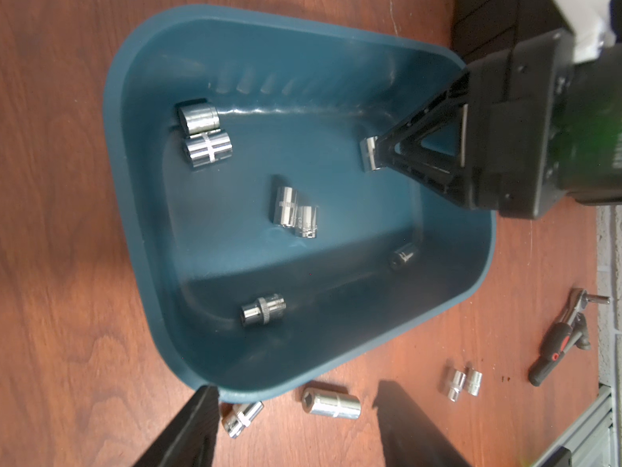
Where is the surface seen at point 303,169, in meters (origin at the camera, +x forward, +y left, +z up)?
(0.204, 0.006, 0.045)

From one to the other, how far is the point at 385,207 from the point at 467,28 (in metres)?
0.19

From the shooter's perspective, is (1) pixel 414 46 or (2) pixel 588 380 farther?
(2) pixel 588 380

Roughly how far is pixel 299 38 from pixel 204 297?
0.486ft

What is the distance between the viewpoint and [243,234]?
181 millimetres

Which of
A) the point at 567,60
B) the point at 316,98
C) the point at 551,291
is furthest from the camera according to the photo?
the point at 551,291

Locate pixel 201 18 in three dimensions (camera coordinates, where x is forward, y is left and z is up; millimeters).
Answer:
(110, 45, 83)

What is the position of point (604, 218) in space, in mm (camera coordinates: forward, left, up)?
(519, -551, 27)

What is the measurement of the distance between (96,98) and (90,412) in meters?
0.16

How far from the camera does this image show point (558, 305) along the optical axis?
42.5 cm

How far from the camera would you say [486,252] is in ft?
0.70

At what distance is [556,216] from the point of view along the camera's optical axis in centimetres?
42.0

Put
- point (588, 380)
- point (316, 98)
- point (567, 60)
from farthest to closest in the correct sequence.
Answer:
1. point (588, 380)
2. point (316, 98)
3. point (567, 60)

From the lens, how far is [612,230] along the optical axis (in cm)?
52.5

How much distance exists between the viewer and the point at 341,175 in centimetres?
22.0

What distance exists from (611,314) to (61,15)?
855 mm

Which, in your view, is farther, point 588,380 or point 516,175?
point 588,380

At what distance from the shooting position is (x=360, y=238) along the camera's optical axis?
0.23 metres

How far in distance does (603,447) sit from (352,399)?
65.7 cm

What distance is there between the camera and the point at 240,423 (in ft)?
0.56

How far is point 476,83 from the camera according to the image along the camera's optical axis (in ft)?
0.45

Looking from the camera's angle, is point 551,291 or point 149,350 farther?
point 551,291

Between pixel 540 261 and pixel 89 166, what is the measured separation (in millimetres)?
525
